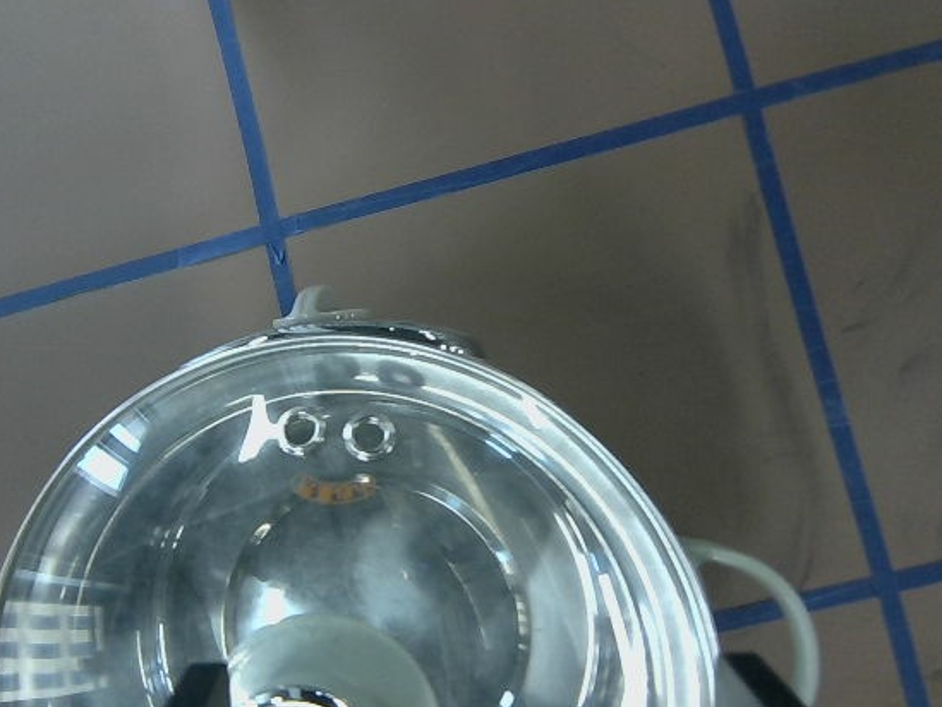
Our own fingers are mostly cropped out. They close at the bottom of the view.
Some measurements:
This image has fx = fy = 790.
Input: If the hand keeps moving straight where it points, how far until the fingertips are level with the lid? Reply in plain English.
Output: Roughly 16.3 centimetres ahead of the tips.
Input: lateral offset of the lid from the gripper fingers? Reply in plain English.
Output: 3.2 centimetres to the left or so.
